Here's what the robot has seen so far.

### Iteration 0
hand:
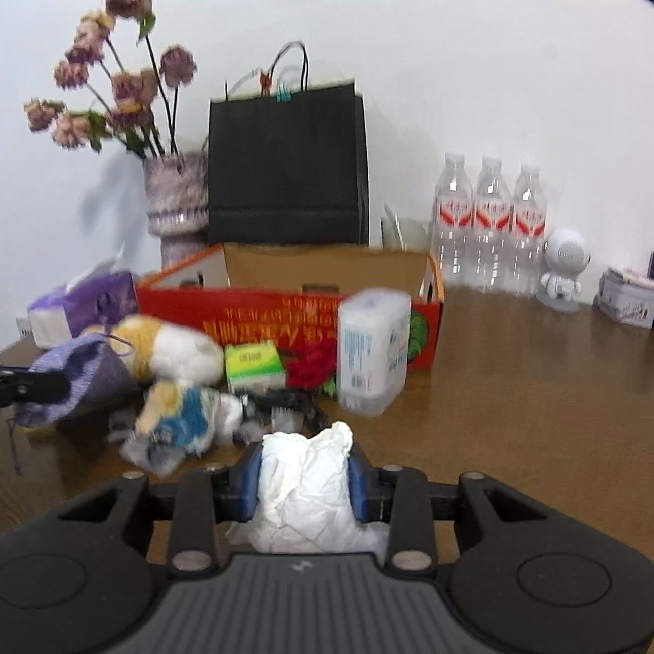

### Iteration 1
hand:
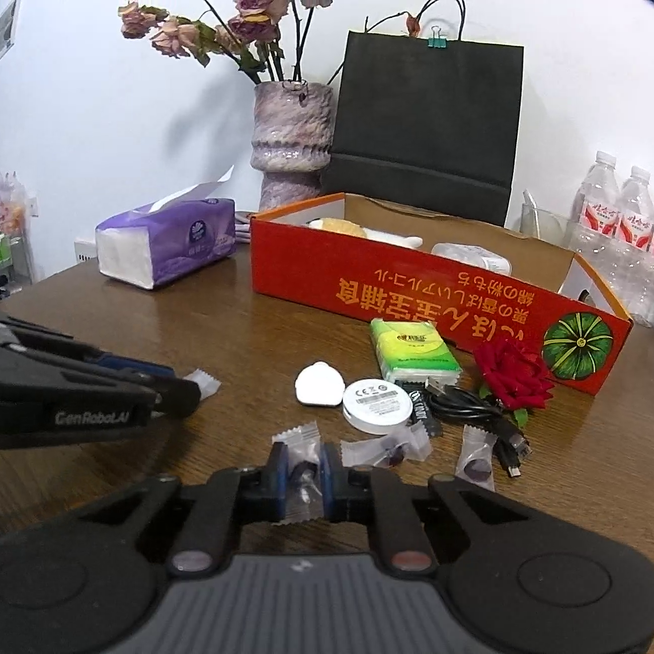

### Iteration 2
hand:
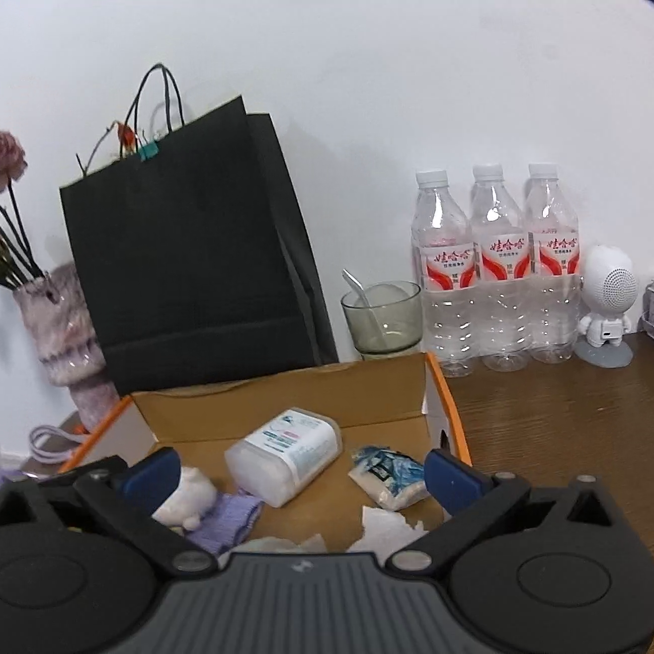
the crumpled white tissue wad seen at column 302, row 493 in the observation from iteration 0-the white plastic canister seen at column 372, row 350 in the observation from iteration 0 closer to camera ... The crumpled white tissue wad.
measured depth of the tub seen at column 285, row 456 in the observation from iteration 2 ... 284 mm.
